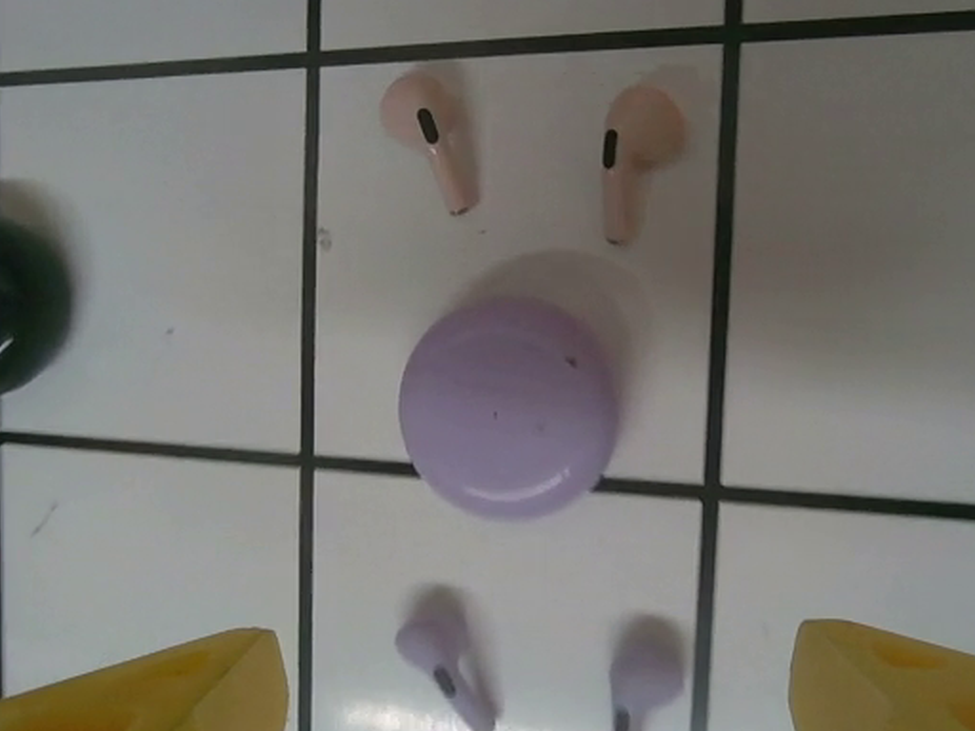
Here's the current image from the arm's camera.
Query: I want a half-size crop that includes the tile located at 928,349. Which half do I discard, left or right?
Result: Left
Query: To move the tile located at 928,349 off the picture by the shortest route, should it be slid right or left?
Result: Right
